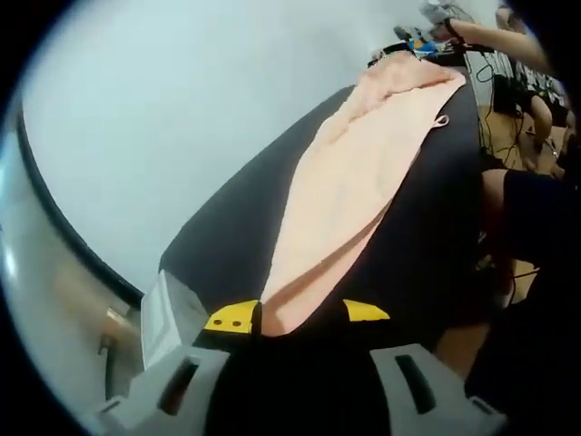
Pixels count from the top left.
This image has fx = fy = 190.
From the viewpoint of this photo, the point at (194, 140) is 56 centimeters away.
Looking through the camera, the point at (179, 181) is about 57 centimeters away.
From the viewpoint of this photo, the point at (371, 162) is 21 centimeters away.
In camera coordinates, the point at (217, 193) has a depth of 64 centimeters.
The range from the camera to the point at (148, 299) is 19 centimeters.
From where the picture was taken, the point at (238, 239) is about 30 centimeters away.
